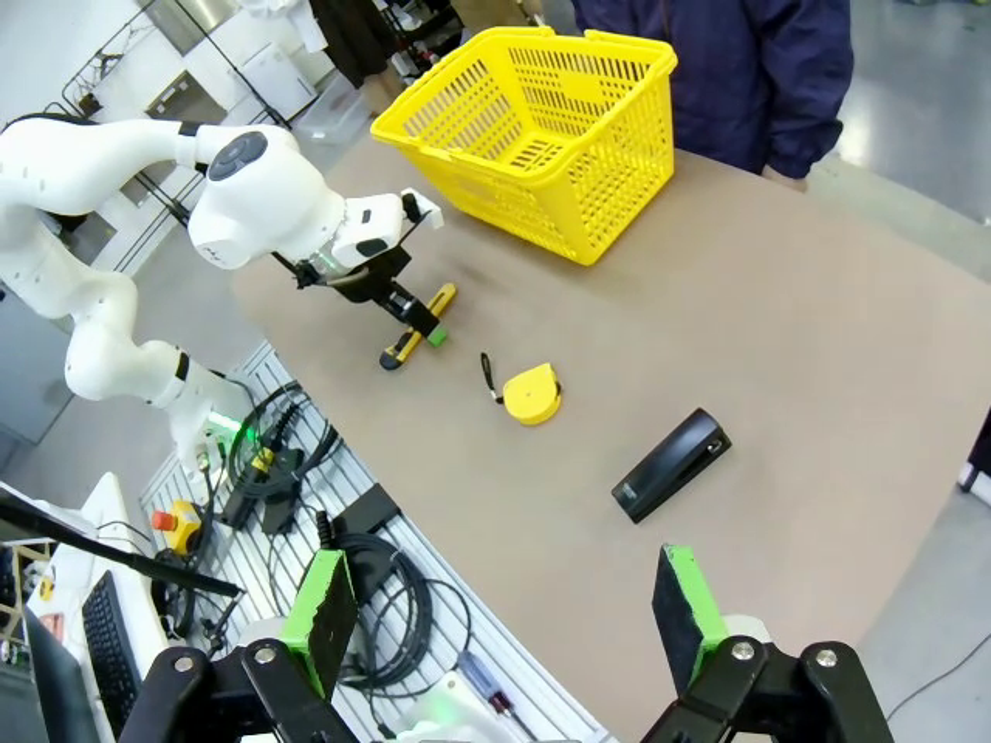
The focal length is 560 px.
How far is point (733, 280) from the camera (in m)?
0.579
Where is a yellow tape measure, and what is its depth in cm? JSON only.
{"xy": [534, 393], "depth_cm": 59.1}
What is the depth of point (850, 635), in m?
0.369
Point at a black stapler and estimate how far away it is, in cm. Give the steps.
Position in the image: (671, 465)
Edges: (623, 508), (718, 424)
Size in the image = √((718 − 623)² + (508 − 424)²) = 127 px
True size ≈ 11.2 cm
Depth = focal length × true size ÷ size in the image = 560 × 11.2 ÷ 127 = 49.4 cm
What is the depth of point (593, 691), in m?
0.441
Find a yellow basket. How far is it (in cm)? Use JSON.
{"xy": [534, 116], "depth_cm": 81.4}
